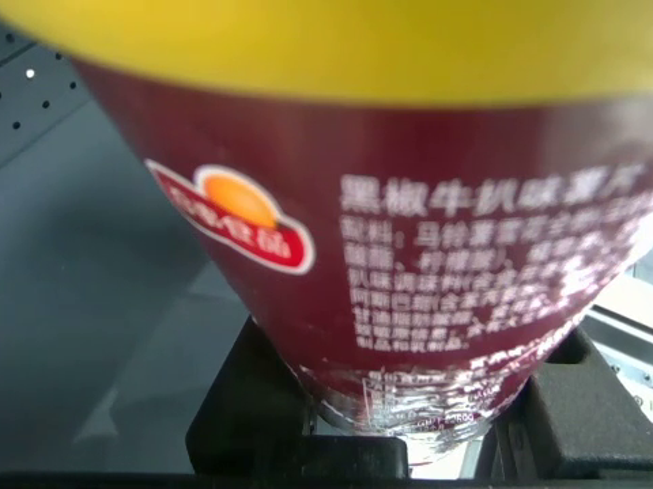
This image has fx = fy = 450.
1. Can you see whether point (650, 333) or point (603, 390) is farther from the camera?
point (650, 333)
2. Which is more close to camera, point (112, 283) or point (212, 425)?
point (212, 425)
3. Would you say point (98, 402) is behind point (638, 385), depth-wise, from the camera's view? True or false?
false
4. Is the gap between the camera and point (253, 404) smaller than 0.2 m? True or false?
true
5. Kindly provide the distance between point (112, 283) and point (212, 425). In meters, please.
0.221
